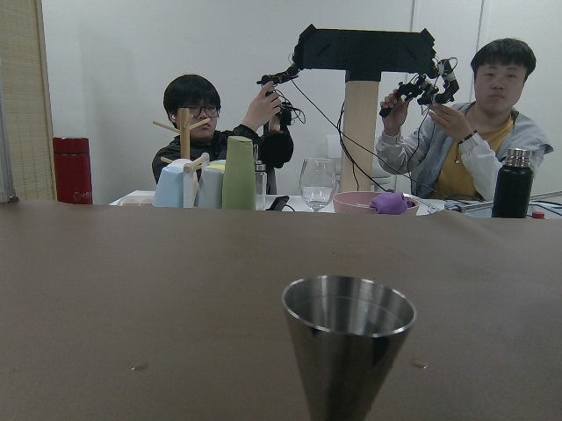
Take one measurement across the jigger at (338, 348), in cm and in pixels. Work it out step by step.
True span ≈ 3.7 cm
Endpoints: (293, 348), (401, 348)
Span in the image = 401 - 293 = 108 px
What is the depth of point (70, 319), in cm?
35.5
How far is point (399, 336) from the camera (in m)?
0.131
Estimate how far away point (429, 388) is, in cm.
28.2
